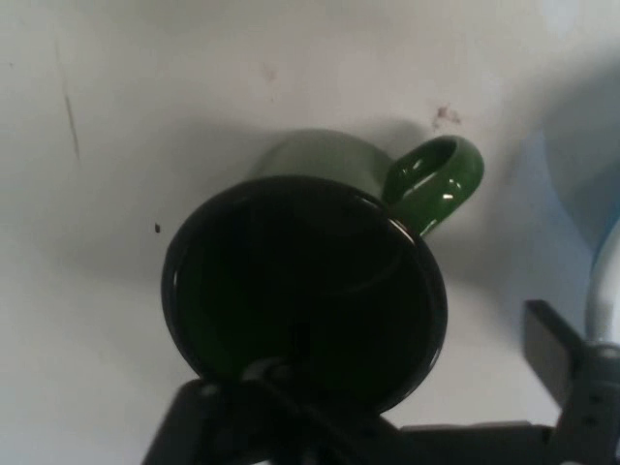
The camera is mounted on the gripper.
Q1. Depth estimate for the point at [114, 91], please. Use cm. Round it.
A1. 23

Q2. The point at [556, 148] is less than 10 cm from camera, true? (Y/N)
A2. N.

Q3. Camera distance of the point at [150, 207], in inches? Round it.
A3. 10

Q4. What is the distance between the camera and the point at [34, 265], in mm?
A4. 275

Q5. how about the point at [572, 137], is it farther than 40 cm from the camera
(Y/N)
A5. N.

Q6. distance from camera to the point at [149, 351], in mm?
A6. 288

